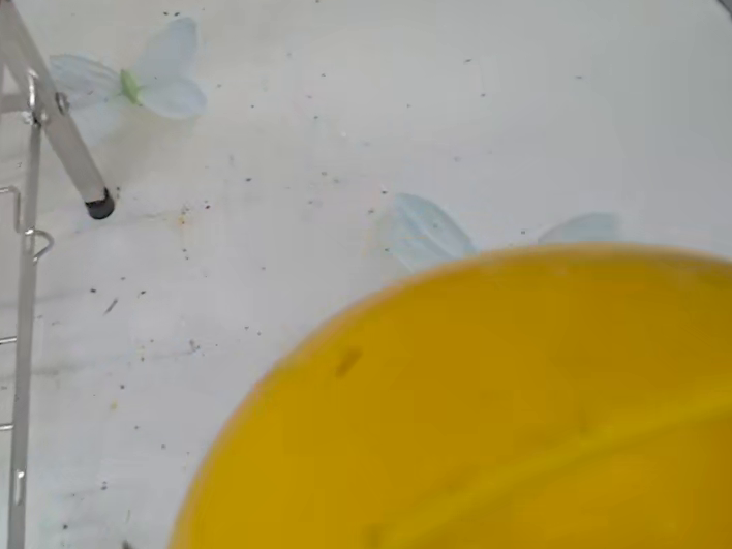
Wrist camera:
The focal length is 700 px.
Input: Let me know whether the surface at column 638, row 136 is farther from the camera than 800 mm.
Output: no
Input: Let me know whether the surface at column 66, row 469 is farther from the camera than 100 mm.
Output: yes
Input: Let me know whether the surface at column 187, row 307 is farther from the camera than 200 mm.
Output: yes
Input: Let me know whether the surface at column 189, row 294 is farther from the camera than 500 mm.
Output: no
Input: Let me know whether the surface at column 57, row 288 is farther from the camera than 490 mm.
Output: no
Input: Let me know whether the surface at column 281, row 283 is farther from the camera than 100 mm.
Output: yes
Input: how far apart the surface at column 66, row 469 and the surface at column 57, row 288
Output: approximately 91 mm
